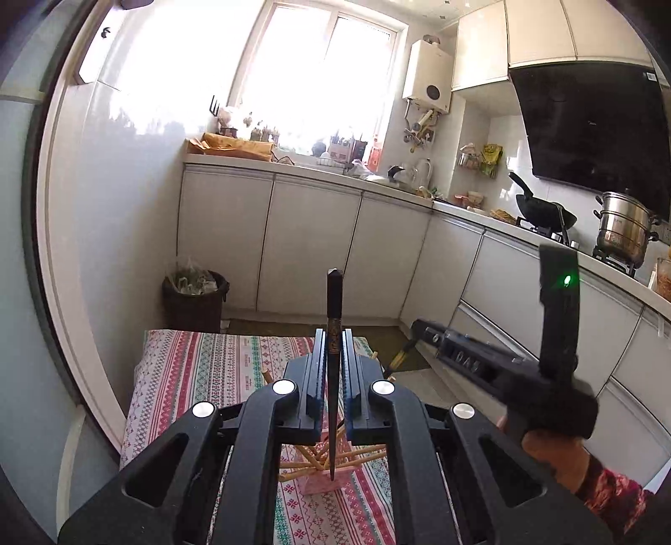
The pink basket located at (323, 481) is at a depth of 28 centimeters.
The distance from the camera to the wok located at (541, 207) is 79 centimeters.
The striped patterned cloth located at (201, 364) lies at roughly 50 centimeters from the camera.
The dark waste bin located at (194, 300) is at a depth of 83 centimeters.
